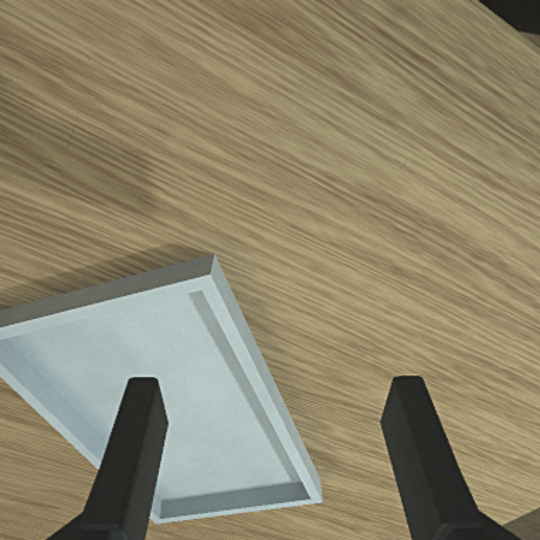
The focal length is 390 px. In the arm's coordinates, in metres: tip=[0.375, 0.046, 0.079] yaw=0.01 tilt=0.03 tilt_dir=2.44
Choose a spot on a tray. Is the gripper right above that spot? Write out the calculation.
Tray: pixel (190, 369)
Spot straight below the gripper: (272, 254)
Error right in the picture ~ -0.048 m
Error up in the picture ~ -0.081 m
Picture right, in the arm's axes = (cos(yaw), sin(yaw)) = (cos(0.01), sin(0.01)) = (1.000, 0.010)
Picture up, in the arm's axes = (-sin(yaw), cos(yaw)) = (-0.010, 1.000)
Move = error right * picture right + error up * picture up = -0.048 * (1.000, 0.010) + (-0.081) * (-0.010, 1.000) = (-0.047, -0.081) m
Goal = tip + move = (0.375, 0.046) + (-0.047, -0.081) = (0.328, -0.035) m
Length of the move = sqrt((-0.047)**2 + (-0.081)**2) = 0.094 m
Lined up (within 0.02 m)? 0.094 >= 0.02, so no
